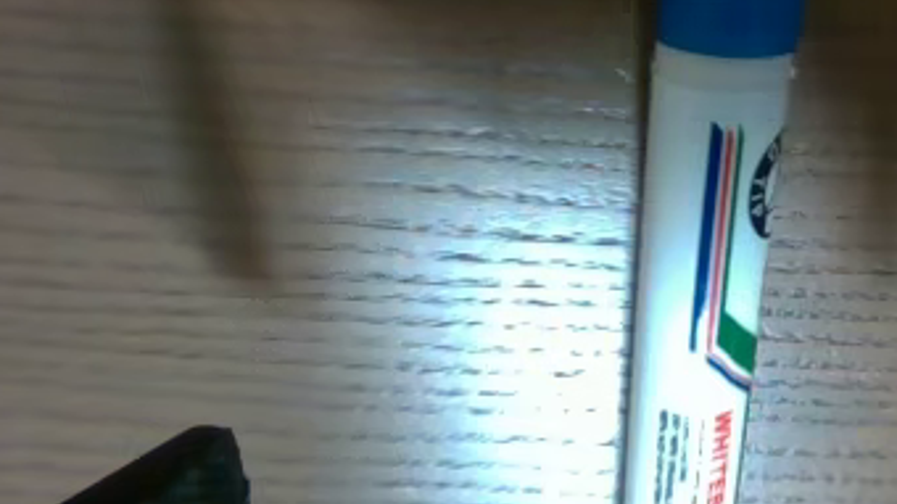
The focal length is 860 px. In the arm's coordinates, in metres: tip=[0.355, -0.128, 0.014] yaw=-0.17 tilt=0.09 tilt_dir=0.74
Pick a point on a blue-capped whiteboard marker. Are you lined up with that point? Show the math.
Blue-capped whiteboard marker: at (681, 407)
Going straight down, the gripper lands at: (552, 369)
Error right in the image ~ 0.014 m
Error up in the image ~ 0.005 m (measured parallel to the ground, though from here the point appears below the landing spot)
Image right, in the arm's axes = (cos(yaw), sin(yaw)) = (cos(-0.17), sin(-0.17)) = (0.986, -0.169)
Image up, in the arm's axes = (-sin(yaw), cos(yaw)) = (0.169, 0.986)
Move = error right * image right + error up * image up = 0.014 * (0.986, -0.169) + 0.005 * (0.169, 0.986) = (0.015, 0.003) m
Target = tip + move = (0.355, -0.128) + (0.015, 0.003) = (0.370, -0.125) m
Distance to move = sqrt(0.015**2 + 0.003**2) = 0.015 m
Lined up (within 0.02 m)? 0.015 < 0.02, so yes
